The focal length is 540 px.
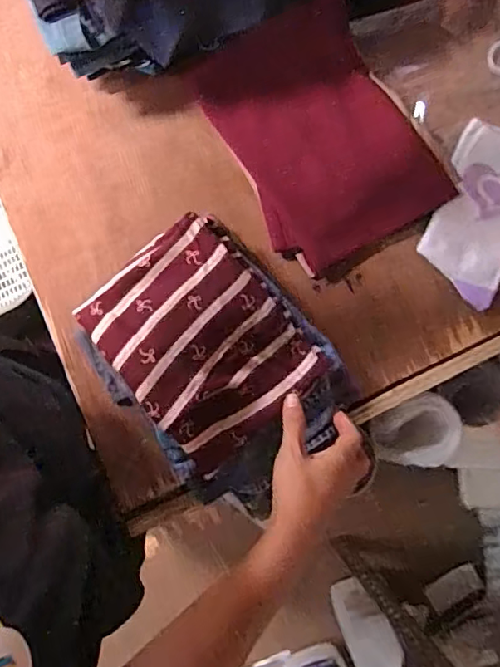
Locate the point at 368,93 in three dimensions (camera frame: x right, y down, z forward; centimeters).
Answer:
(13.7, -28.6, 61.8)

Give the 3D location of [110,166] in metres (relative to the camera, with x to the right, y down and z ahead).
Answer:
(-0.165, -0.198, 0.589)

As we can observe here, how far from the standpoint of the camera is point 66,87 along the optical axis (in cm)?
59.3

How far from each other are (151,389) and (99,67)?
35.8 cm

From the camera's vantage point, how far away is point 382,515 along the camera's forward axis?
1346mm

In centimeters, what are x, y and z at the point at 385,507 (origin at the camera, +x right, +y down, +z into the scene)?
(29.0, 36.9, 134.4)

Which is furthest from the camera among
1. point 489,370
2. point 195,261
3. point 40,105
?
point 489,370

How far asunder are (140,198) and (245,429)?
11.00 inches

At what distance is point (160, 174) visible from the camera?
23.48 inches

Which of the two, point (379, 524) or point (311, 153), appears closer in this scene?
point (311, 153)

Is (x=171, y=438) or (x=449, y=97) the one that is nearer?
(x=171, y=438)

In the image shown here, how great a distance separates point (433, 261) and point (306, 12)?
12.63 inches

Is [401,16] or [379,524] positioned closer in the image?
[401,16]

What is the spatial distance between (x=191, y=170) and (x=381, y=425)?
1.219ft

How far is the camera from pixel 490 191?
61.5 centimetres

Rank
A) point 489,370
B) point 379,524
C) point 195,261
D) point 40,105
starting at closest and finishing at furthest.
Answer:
point 195,261 → point 40,105 → point 489,370 → point 379,524

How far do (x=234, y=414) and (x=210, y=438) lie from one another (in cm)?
3.3

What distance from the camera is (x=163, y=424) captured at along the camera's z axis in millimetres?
517

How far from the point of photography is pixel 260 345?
53.3 centimetres

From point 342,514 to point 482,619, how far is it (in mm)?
308

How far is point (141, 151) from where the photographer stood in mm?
594

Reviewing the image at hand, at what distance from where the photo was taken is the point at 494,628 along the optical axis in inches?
47.88

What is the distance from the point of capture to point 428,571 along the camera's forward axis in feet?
4.480
